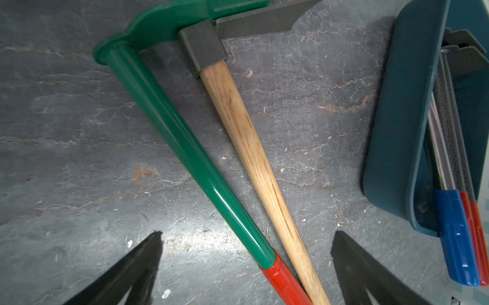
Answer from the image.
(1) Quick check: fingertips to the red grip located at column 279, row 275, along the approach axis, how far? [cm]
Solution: 4.5 cm from the fingertips.
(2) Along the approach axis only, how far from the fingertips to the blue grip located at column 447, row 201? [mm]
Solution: About 112 mm.
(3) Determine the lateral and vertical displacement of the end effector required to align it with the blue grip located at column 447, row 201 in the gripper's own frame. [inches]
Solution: It's 10.7 in right and 3.0 in down in the gripper's frame.
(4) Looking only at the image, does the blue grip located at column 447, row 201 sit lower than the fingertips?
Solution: No.
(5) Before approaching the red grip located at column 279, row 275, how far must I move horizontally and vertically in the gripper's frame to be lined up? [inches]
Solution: The in-plane displacement from the gripper axis to the red grip located at column 279, row 275 amounts to 1.4 in right and 4.4 in down.
